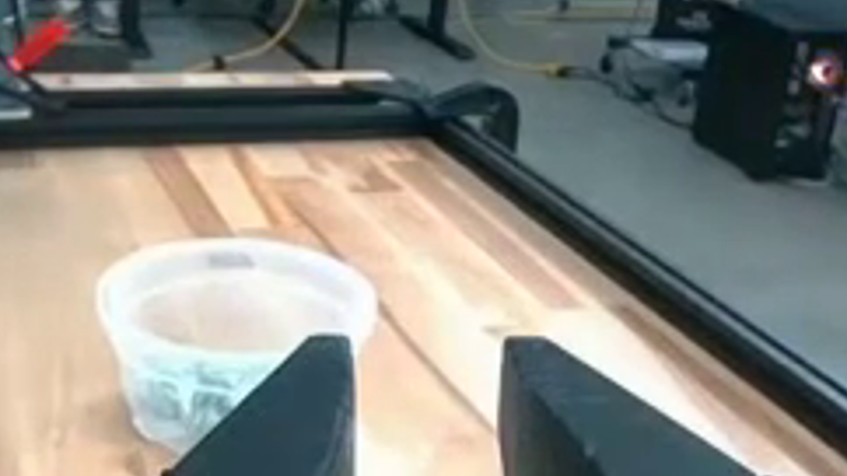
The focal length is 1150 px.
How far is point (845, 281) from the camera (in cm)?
265.0
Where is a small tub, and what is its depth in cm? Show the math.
Location: (215, 302)
Opposite edges: (120, 373), (323, 255)
Size in the image = √((323 - 120)² + (373 - 255)²) = 235 px
Physical size ≈ 9.4 cm
Depth = focal length × physical size / size in the image = 1150 × 9.4 / 235 = 46.0 cm
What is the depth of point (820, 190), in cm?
322.8
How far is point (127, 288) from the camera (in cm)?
46.0
